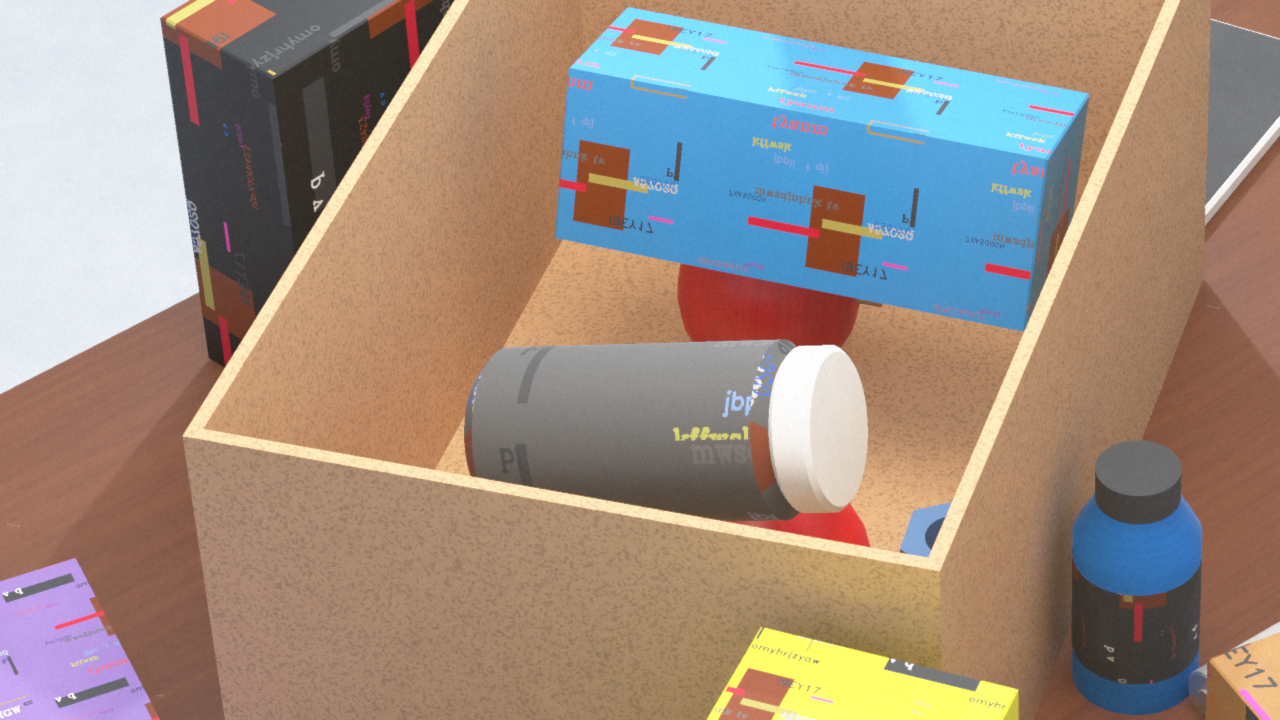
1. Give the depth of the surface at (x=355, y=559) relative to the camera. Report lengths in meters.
1.56
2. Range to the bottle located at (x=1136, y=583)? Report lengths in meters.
1.63
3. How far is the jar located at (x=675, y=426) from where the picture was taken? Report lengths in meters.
1.59
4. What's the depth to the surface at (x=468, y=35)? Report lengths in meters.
1.75
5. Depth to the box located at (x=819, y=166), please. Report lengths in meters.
1.70
